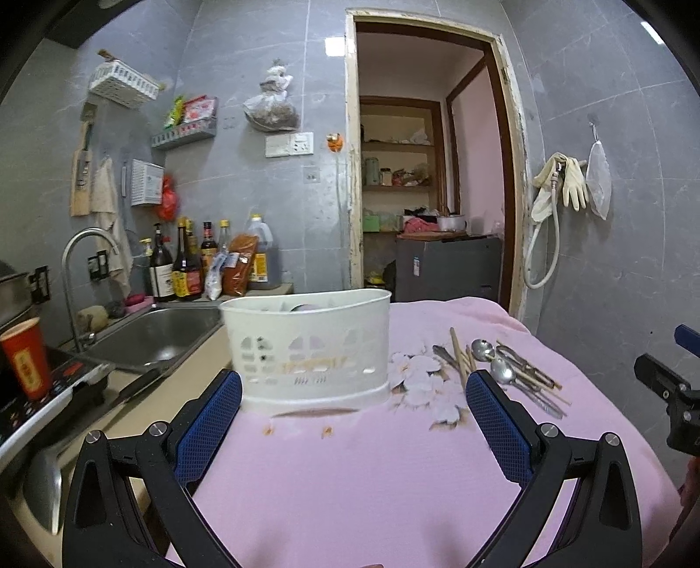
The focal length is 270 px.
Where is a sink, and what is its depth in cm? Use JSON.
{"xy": [153, 334], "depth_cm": 63.9}
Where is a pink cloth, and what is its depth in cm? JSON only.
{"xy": [350, 480], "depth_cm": 19.0}
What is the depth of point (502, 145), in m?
0.942
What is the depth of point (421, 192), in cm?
214.6
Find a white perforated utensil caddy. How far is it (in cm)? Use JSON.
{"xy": [308, 348], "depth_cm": 26.4}
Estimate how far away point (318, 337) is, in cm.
26.3
